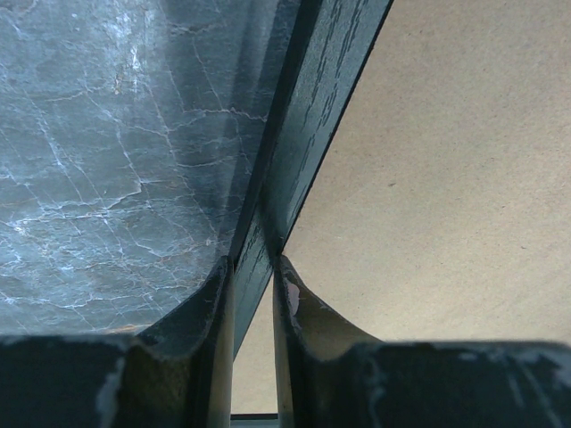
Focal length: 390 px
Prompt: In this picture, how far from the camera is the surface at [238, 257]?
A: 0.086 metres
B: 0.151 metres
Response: B

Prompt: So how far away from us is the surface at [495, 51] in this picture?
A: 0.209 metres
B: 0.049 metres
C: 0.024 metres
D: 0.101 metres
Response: D

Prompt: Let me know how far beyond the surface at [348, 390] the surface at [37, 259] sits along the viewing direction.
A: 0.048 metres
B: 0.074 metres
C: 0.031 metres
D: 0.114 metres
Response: D

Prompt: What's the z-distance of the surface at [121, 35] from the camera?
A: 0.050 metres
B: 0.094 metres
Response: B

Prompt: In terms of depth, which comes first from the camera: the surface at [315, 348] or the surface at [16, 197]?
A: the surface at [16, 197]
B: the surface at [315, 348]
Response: B

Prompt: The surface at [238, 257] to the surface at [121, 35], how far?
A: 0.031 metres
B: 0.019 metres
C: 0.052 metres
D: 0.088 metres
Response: D

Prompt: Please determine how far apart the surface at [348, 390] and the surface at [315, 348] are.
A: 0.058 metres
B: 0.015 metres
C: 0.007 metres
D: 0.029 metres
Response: D

